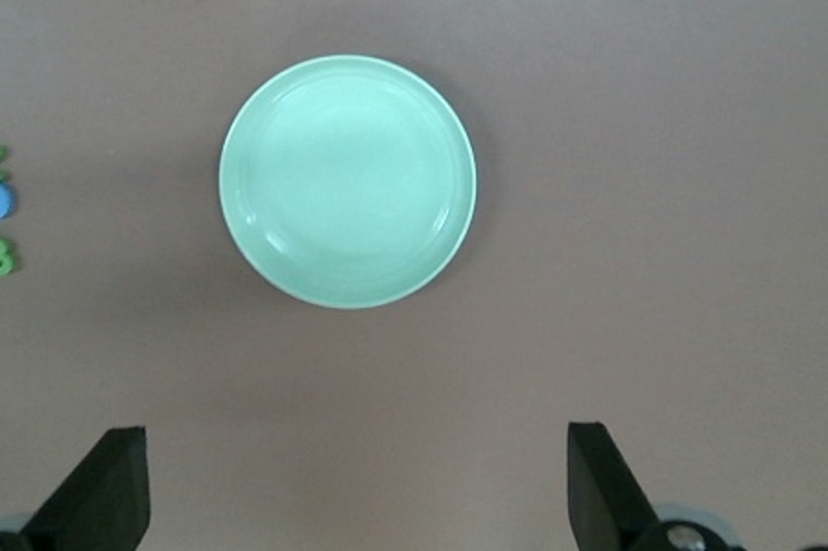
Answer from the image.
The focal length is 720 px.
Relative to the gripper's current aim, how far over and up or down is the pale green plate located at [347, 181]? Answer in millimeters. 31 millimetres left / 10 millimetres up
